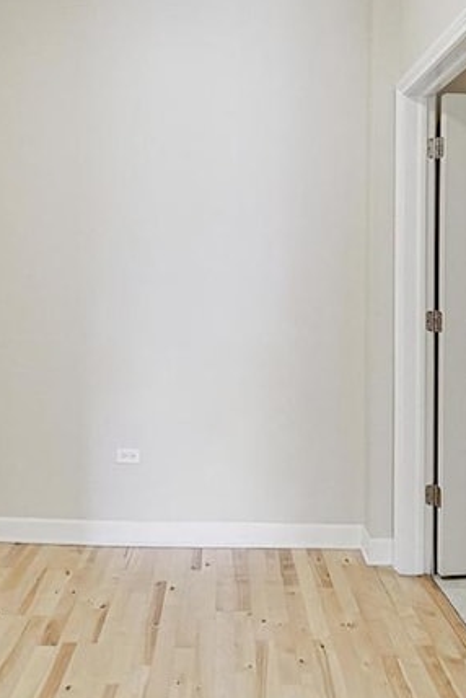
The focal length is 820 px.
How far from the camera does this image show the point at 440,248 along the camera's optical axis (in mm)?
3297

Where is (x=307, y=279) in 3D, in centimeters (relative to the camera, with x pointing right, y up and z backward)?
(32, 31, -360)

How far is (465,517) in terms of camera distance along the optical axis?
3.41 metres

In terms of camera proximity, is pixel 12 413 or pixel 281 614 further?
pixel 12 413

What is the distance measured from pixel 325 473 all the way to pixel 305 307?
73cm

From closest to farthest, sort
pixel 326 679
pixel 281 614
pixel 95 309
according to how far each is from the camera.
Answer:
pixel 326 679 < pixel 281 614 < pixel 95 309

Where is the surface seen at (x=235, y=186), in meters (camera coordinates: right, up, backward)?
(0.01, 0.72, -3.56)

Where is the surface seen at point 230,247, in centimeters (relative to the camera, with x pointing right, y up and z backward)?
(-1, 45, -359)

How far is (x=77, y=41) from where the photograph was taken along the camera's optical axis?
3.52 m

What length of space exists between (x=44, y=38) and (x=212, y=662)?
2.62 meters

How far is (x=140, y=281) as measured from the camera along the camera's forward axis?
3625mm

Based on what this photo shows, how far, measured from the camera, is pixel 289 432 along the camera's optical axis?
3.67 meters

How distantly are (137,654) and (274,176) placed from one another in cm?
198

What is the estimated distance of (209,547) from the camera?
3.71 metres

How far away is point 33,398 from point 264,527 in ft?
3.85

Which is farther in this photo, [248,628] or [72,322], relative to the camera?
[72,322]

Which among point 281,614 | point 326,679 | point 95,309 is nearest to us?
point 326,679

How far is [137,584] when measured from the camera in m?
3.29

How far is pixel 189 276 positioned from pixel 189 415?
0.62 metres

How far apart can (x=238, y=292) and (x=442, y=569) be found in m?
1.39

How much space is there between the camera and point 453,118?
3.20 m

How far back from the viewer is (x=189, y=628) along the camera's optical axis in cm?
290
